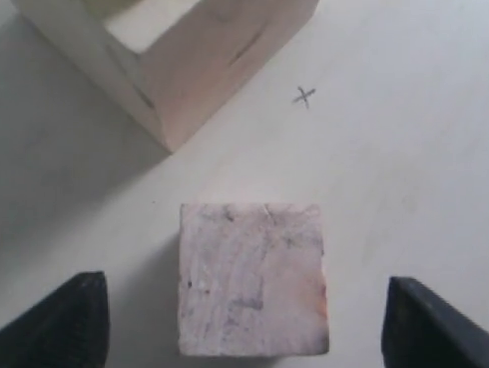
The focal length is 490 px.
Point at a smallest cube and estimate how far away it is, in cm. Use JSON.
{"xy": [251, 267], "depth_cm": 12.8}
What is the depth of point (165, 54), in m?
0.109
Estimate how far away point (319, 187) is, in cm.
17.6
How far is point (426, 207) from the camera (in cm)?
17.7
